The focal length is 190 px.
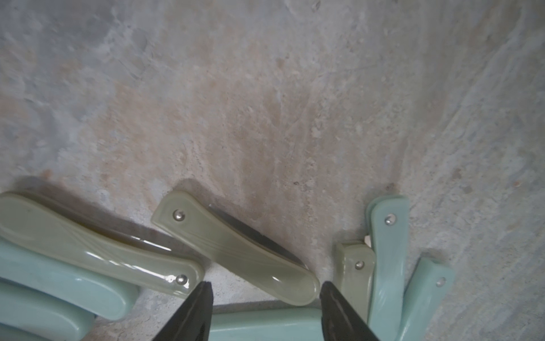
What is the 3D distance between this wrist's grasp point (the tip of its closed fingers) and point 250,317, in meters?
0.036

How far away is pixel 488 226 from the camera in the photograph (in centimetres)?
12.6

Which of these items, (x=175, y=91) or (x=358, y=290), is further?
(x=358, y=290)

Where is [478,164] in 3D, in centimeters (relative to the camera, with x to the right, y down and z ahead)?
(13.0, -0.8, 11.6)

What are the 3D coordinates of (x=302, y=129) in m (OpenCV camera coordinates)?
(0.020, -0.025, 0.102)

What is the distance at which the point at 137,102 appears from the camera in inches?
3.58

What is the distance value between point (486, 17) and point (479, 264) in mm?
141

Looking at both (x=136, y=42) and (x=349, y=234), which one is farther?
(x=349, y=234)

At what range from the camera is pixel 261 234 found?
11.1cm

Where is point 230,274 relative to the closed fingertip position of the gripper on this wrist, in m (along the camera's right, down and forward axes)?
(-0.021, 0.002, 0.019)

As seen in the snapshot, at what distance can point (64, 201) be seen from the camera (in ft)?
0.317

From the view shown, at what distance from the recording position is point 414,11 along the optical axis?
95mm

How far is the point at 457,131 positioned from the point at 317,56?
0.092 metres

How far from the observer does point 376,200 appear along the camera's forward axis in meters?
0.111

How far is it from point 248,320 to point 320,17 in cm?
15.7

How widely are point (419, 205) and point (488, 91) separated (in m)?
0.069

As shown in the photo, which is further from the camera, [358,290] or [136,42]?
[358,290]

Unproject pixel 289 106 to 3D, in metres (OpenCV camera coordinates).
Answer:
(0.013, -0.035, 0.099)

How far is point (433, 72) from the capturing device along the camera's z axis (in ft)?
0.335

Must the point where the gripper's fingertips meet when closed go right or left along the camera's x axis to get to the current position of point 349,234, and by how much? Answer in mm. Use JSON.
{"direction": "right", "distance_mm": 52}

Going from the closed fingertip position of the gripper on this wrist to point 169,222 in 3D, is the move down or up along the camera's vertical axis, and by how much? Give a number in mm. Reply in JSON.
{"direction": "up", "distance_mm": 31}

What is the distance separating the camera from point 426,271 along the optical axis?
4.75 inches

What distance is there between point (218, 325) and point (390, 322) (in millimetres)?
111

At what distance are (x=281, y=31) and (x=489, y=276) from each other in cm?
20.4

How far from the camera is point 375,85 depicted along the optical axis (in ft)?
0.330
